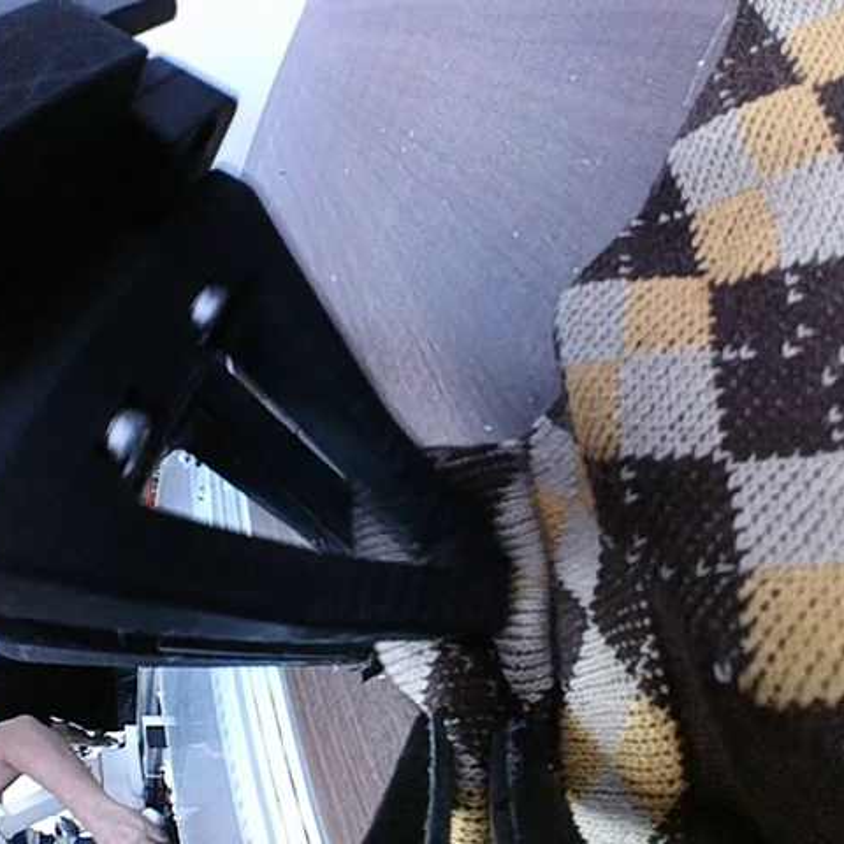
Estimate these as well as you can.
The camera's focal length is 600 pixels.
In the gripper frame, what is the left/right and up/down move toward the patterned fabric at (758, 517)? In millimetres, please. Right: 28 millimeters, then up: 55 millimeters.
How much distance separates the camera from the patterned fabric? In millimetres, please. 55 millimeters.
